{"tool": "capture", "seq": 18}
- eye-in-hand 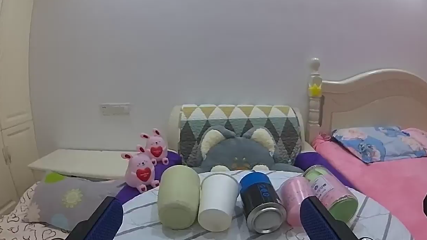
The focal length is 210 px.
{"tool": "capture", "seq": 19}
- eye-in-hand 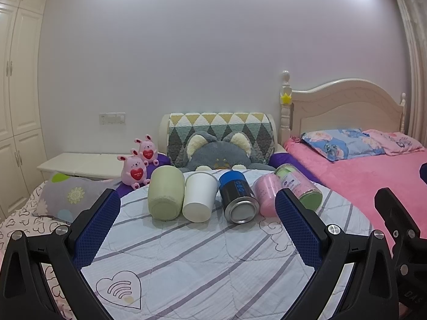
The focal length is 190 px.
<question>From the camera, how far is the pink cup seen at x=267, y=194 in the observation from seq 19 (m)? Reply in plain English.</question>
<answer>From the lens, the pink cup seen at x=267, y=194 in the observation from seq 19 is about 0.317 meters away.</answer>
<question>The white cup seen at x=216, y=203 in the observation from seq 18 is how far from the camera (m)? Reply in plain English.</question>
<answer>Relative to the camera, the white cup seen at x=216, y=203 in the observation from seq 18 sits at a depth of 0.317 meters.</answer>
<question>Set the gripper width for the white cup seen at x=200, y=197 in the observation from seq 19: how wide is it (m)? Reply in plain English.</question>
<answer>Width-wise, the white cup seen at x=200, y=197 in the observation from seq 19 comes in at 0.057 meters.</answer>
